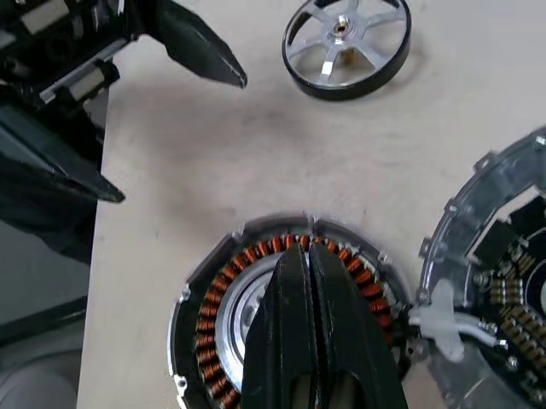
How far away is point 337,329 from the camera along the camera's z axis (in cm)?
6.5

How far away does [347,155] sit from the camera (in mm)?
193

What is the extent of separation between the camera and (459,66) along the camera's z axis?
0.707 ft

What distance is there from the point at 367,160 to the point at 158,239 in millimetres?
125

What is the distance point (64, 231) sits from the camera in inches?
28.42

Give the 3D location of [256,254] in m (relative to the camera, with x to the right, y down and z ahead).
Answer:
(-0.005, 0.022, 0.149)

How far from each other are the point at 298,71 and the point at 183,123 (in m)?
0.09

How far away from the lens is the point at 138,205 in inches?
8.14

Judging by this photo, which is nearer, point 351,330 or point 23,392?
point 351,330

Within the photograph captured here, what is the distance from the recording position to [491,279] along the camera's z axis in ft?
0.32

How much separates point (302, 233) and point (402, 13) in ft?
0.60

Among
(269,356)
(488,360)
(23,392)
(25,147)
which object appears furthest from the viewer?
(23,392)

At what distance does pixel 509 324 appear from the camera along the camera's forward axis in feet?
0.29

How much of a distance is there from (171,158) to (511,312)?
197 millimetres

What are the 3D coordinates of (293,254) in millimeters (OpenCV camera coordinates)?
(7, 14, 91)

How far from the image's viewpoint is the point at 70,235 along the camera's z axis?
0.73 m

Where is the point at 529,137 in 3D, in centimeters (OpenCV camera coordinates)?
(7.4, -1.9, 9.3)

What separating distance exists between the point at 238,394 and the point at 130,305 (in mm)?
77

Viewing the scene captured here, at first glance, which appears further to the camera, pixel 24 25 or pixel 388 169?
pixel 388 169

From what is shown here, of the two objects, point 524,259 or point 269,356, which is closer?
point 269,356

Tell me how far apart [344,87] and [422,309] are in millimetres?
148

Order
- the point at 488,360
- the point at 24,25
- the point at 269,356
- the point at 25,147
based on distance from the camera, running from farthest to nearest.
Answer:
the point at 24,25 → the point at 25,147 → the point at 488,360 → the point at 269,356

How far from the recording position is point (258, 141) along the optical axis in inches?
8.48
